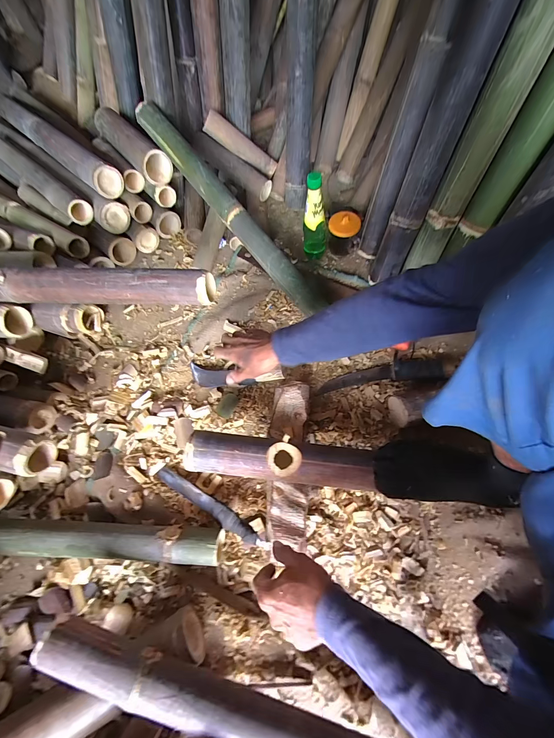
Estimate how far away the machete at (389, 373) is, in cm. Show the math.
Edge pixels: (316, 391), (449, 374)
Real size ≈ 29.6 cm
Size in the image = √((449 − 316)² + (391 − 374)²) = 134 px
Focal length ≈ 290 px
Distance = focal length × real size / size in the image = 290 × 29.6 / 134 = 64.1 cm
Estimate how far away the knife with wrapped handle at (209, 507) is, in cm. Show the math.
Edge pixels: (160, 468), (267, 549)
Real size ≈ 25.5 cm
Size in the image = √((267 − 160)² + (549 − 468)²) = 134 px
Distance = focal length × real size / size in the image = 290 × 25.5 / 134 = 55.2 cm
